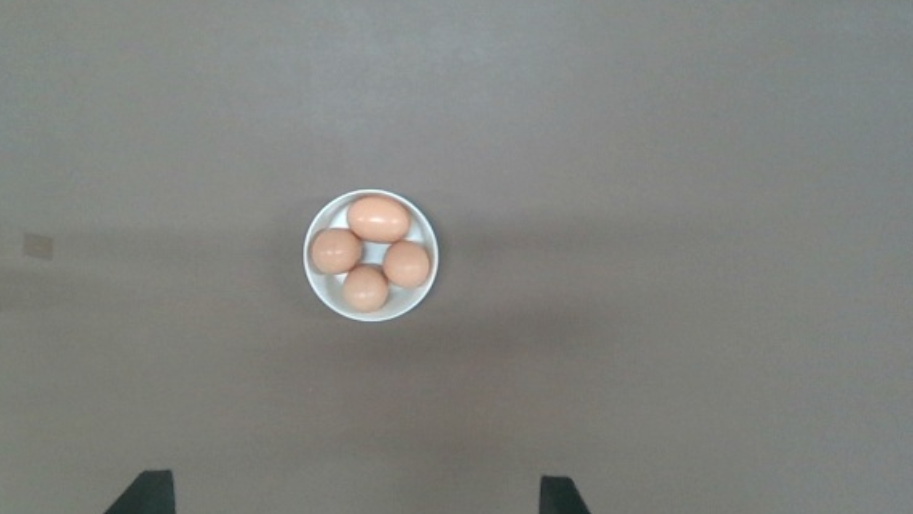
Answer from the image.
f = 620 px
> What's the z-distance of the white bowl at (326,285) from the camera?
57 cm
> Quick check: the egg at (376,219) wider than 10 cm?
nope
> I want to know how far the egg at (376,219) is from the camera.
55 cm
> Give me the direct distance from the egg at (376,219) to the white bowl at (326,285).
8 cm
